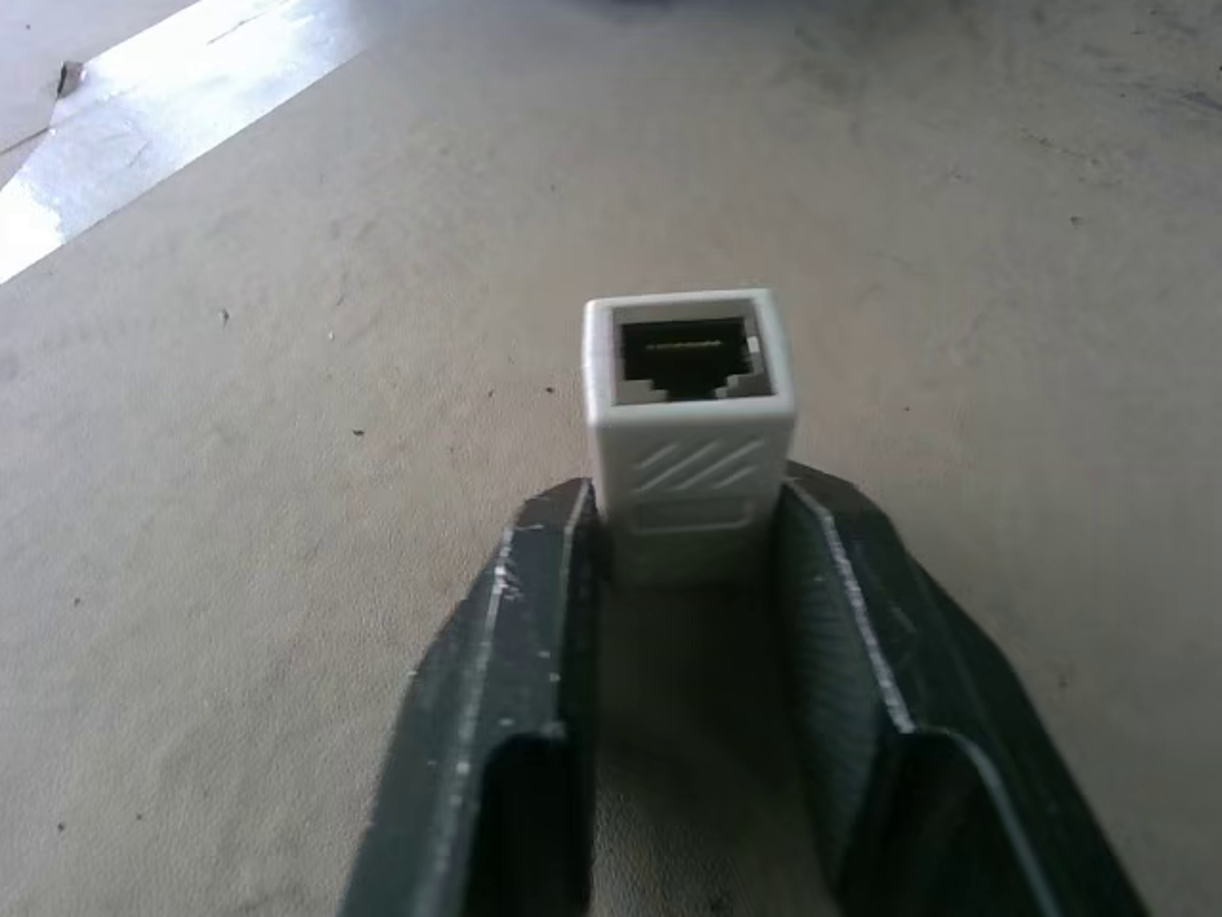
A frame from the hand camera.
Estimate the white coupler at <684, 425>'s real width, not how big it looks in the image. Use centimeters.
Answer: 2.1
how long the white coupler at <684, 425> in real life
Use centimeters.
Answer: 3.5
